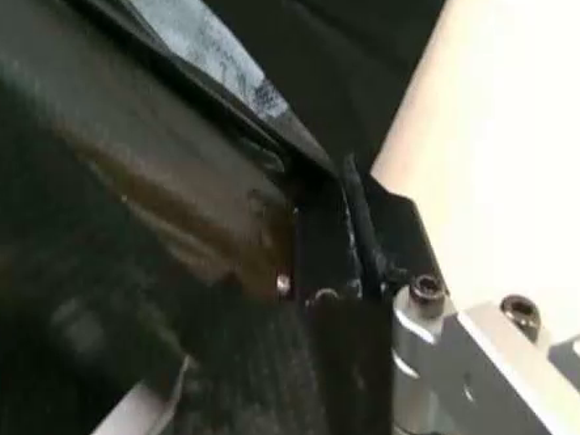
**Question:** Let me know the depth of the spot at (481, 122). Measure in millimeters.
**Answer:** 253 mm

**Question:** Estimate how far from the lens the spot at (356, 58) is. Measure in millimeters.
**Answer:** 250 mm

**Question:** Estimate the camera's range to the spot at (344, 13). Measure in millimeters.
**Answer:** 242 mm

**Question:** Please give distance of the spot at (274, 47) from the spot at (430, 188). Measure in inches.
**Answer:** 4.9 in

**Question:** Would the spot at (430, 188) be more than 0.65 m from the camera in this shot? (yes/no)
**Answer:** No

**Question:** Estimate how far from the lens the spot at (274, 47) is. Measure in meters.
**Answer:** 0.264 m

